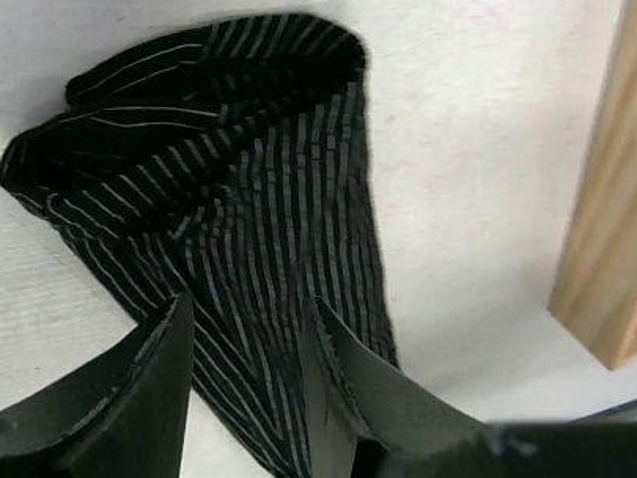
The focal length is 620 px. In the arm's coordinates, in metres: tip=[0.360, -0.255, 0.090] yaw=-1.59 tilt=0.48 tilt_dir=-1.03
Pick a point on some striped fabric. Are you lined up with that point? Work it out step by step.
Striped fabric: pixel (202, 172)
Going straight down, the gripper lands at: (175, 176)
Gap right in the image ≈ 0.008 m
Gap up in the image ≈ 0.000 m
Image right, in the arm's axes = (cos(yaw), sin(yaw)) = (cos(-1.59), sin(-1.59)) = (-0.019, -1.000)
Image up, in the arm's axes = (-sin(yaw), cos(yaw)) = (1.000, -0.019)
Move = gap right × image right + gap up × image up = 0.008 × (-0.019, -1.000) + 0.000 × (1.000, -0.019) = (0.000, -0.008) m
Goal = tip + move = (0.360, -0.255) + (0.000, -0.008) = (0.360, -0.263) m
Distance to move = √(0.000² + (-0.008)²) = 0.008 m
Lined up (within 0.02 m)? 0.008 < 0.02, so yes
